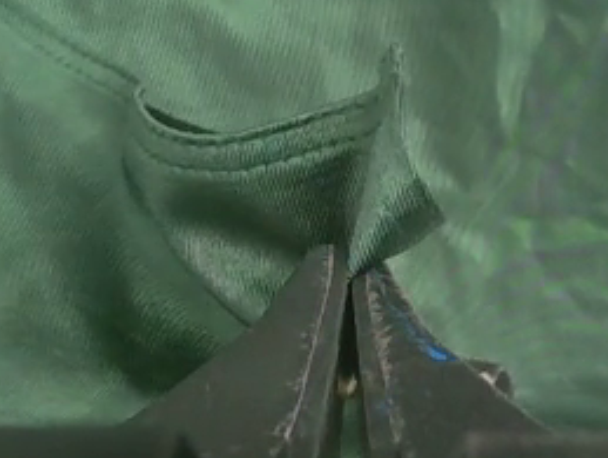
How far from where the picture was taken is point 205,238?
174 mm

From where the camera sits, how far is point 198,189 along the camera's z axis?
170 millimetres

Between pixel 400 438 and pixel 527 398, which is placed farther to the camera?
pixel 527 398

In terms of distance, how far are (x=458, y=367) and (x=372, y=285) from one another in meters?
0.033

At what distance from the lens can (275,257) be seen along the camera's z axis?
0.167m

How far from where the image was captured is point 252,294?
17.5 cm

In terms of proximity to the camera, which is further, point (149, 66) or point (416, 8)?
point (416, 8)

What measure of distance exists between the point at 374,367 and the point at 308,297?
0.025m

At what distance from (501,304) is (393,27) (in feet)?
0.292

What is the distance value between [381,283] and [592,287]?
0.184 metres

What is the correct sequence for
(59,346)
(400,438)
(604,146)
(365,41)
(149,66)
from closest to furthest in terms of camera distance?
(400,438) → (59,346) → (149,66) → (365,41) → (604,146)

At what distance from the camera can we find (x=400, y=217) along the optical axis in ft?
0.461

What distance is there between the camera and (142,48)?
0.773 feet

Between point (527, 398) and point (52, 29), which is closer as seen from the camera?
point (52, 29)

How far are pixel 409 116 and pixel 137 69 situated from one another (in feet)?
0.269

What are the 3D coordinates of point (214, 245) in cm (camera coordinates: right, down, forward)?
(-1.6, 0.3, 17.4)

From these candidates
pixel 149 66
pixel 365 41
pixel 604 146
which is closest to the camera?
pixel 149 66

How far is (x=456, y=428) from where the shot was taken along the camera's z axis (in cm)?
8.0

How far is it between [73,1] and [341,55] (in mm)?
76

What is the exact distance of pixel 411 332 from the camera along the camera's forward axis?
4.23 inches

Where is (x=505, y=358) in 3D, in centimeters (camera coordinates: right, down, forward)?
(6.0, 3.8, 27.3)

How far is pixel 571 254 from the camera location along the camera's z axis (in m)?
0.290

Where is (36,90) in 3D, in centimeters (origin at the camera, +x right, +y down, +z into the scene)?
(-6.4, -3.3, 22.2)
